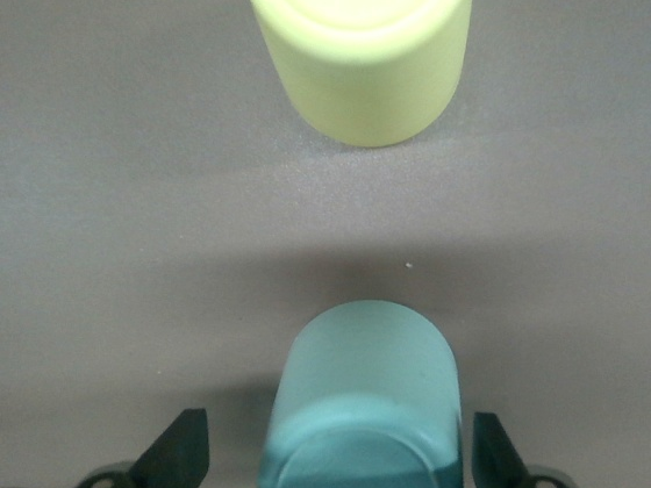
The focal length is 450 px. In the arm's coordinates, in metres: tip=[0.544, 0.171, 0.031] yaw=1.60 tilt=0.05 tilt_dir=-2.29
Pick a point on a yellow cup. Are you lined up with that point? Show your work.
Yellow cup: at (367, 51)
Where the gripper would land: (345, 423)
Offset right in the image ≈ 0.012 m
Offset up in the image ≈ 0.114 m
Image right, in the arm's axes = (cos(yaw), sin(yaw)) = (cos(1.60), sin(1.60)) = (-0.029, 1.000)
Image up, in the arm's axes = (-sin(yaw), cos(yaw)) = (-1.000, -0.029)
Move = offset right × image right + offset up × image up = 0.012 × (-0.029, 1.000) + 0.114 × (-1.000, -0.029) = (-0.114, 0.009) m
New position = tip + move = (0.544, 0.171) + (-0.114, 0.009) = (0.430, 0.180) m
Length of the move = √((-0.114)² + 0.009²) = 0.114 m
Lined up (within 0.02 m)? 0.114 ≥ 0.02, so no
